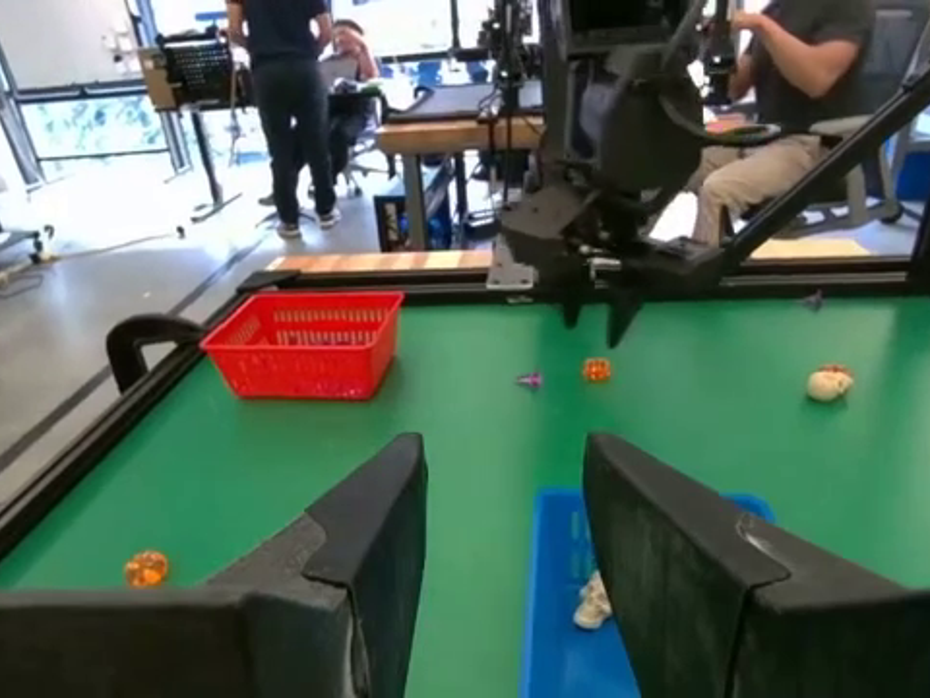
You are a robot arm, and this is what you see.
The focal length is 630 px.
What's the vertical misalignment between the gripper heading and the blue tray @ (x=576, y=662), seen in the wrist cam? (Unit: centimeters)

down: 18.6 centimetres

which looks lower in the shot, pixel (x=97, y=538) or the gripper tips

pixel (x=97, y=538)

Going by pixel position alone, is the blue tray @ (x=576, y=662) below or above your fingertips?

below

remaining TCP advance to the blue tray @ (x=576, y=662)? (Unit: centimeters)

13.5 centimetres

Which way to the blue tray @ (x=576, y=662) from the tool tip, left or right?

right

